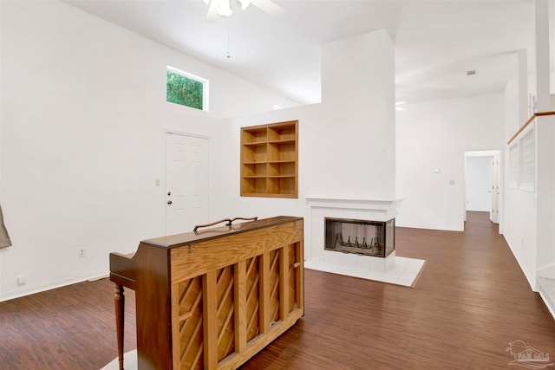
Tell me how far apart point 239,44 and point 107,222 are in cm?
350

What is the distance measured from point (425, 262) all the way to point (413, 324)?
2229mm

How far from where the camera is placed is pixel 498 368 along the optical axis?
1.99m

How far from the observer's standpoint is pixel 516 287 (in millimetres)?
3514

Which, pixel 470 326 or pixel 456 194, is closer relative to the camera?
pixel 470 326

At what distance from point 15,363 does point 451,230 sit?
8.22 metres

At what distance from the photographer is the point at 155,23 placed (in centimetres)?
432

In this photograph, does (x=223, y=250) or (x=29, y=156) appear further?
(x=29, y=156)

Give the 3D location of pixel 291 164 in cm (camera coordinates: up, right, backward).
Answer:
(40, 27, -561)

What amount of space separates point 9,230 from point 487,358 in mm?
4706

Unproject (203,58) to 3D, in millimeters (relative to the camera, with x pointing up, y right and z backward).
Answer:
(2369, -1387, -5512)

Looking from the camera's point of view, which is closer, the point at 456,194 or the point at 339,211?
the point at 339,211

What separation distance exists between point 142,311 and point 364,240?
3.42 m

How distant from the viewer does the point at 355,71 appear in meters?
4.56

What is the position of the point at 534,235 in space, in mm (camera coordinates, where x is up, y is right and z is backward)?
(-580, 2966, -3398)

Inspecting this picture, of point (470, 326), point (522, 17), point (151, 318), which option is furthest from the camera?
point (522, 17)

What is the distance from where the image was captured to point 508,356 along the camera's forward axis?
6.97 ft

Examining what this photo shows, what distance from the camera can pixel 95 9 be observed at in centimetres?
391

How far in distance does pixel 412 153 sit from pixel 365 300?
19.8ft

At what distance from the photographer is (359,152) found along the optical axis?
4504 millimetres

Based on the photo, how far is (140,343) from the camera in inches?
66.8

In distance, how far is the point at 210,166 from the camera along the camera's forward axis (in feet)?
19.1

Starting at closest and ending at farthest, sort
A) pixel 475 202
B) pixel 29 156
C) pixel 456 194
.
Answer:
pixel 29 156, pixel 456 194, pixel 475 202
